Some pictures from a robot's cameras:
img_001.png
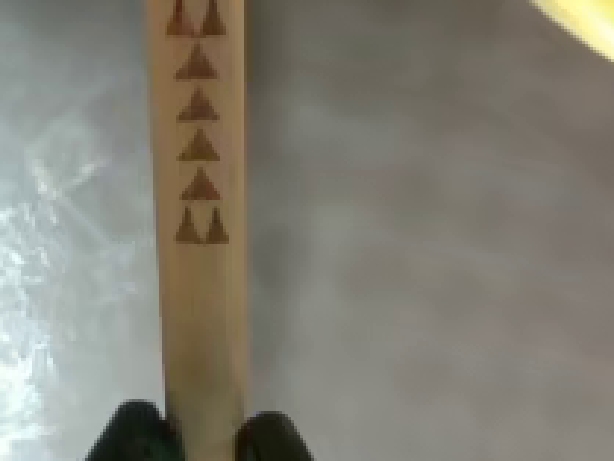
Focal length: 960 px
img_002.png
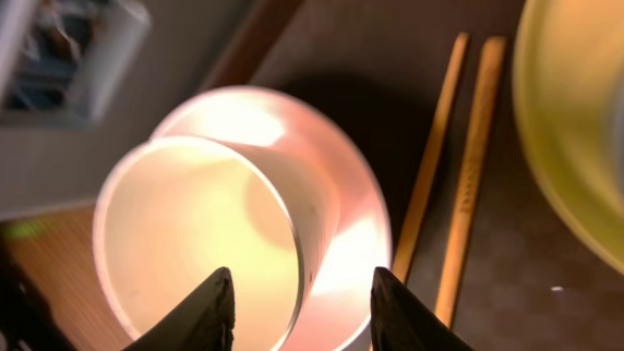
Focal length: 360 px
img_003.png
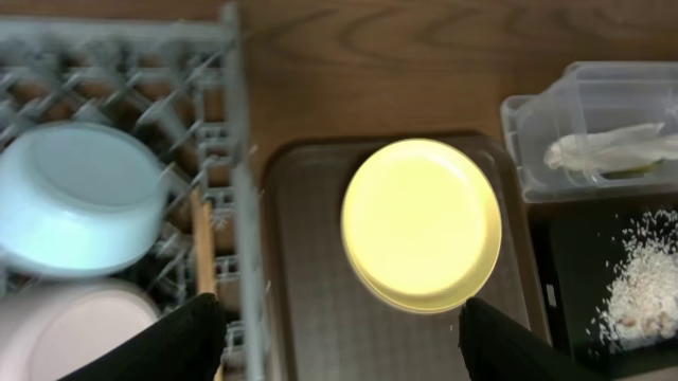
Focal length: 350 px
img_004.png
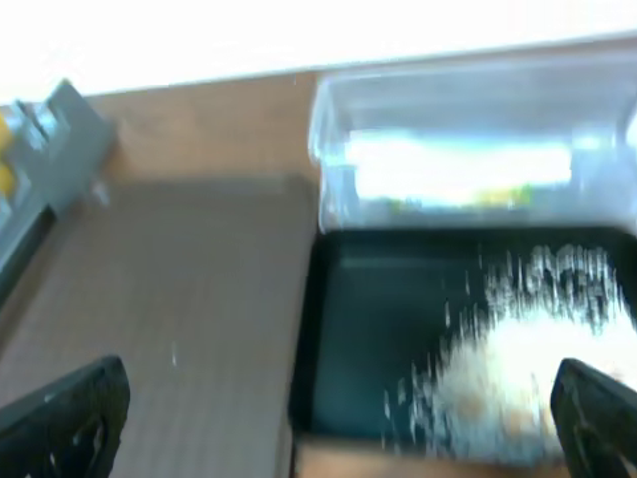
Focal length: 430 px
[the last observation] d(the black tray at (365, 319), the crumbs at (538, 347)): 13.9 cm
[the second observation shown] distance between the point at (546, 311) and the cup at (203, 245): 15.3 cm
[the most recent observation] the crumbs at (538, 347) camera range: 33.0 cm
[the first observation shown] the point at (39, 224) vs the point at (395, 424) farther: The point at (395, 424)
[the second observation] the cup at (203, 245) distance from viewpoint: 14.7 cm
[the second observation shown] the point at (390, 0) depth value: 16.1 cm
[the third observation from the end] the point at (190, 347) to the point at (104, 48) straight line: 13.3 cm
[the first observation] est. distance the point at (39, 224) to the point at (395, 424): 8.2 cm
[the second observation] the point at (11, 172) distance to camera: 14.0 cm
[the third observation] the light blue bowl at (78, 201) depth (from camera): 22.3 cm
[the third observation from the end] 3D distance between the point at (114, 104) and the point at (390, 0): 13.5 cm
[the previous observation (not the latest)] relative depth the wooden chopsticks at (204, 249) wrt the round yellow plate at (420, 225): -6.7 cm
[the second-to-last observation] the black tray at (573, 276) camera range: 42.4 cm
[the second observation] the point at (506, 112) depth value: 15.3 cm
